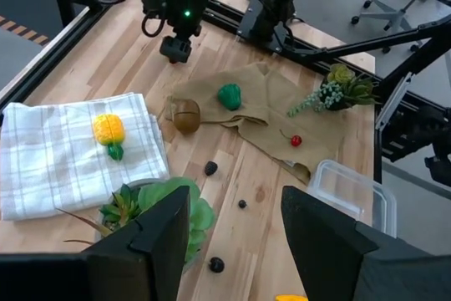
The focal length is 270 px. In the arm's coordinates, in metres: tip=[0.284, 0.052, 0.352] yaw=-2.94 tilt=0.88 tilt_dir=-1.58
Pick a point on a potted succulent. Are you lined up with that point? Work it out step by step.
Potted succulent: pixel (137, 196)
Where the gripper would land if it went straight down: (165, 275)
Gap right in the picture ≈ -0.052 m
Gap up in the picture ≈ 0.075 m
Picture right, in the arm's axes = (cos(yaw), sin(yaw)) = (cos(-2.94), sin(-2.94)) = (-0.980, -0.200)
Picture up, in the arm's axes = (-sin(yaw), cos(yaw)) = (0.200, -0.980)
Move = gap right × picture right + gap up × picture up = -0.052 × (-0.980, -0.200) + 0.075 × (0.200, -0.980) = (0.066, -0.063) m
New position = tip + move = (0.284, 0.052) + (0.066, -0.063) = (0.350, -0.011) m
Length of the move = √(0.066² + (-0.063)²) = 0.091 m
Lined up (within 0.02 m)? 0.091 ≥ 0.02, so no
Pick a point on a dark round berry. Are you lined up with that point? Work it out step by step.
Dark round berry: pixel (215, 262)
Where the gripper would land if it went straight down: (165, 275)
Gap right in the picture ≈ 0.078 m
Gap up in the picture ≈ 0.020 m
Picture right, in the arm's axes = (cos(yaw), sin(yaw)) = (cos(-2.94), sin(-2.94)) = (-0.980, -0.200)
Picture up, in the arm's axes = (-sin(yaw), cos(yaw)) = (0.200, -0.980)
Move = gap right × picture right + gap up × picture up = 0.078 × (-0.980, -0.200) + 0.020 × (0.200, -0.980) = (-0.072, -0.035) m
New position = tip + move = (0.284, 0.052) + (-0.072, -0.035) = (0.212, 0.017) m
Length of the move = √((-0.072)² + (-0.035)²) = 0.080 m
Lined up (within 0.02 m)? 0.080 ≥ 0.02, so no
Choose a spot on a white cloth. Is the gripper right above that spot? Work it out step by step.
White cloth: pixel (61, 174)
Where the gripper would land if it went straight down: (165, 275)
Gap right in the picture ≈ -0.181 m
Gap up in the picture ≈ 0.140 m
Picture right, in the arm's axes = (cos(yaw), sin(yaw)) = (cos(-2.94), sin(-2.94)) = (-0.980, -0.200)
Picture up, in the arm's axes = (-sin(yaw), cos(yaw)) = (0.200, -0.980)
Move = gap right × picture right + gap up × picture up = -0.181 × (-0.980, -0.200) + 0.140 × (0.200, -0.980) = (0.205, -0.101) m
New position = tip + move = (0.284, 0.052) + (0.205, -0.101) = (0.489, -0.049) m
Length of the move = √(0.205² + (-0.101)²) = 0.229 m
Lined up (within 0.02 m)? 0.229 ≥ 0.02, so no
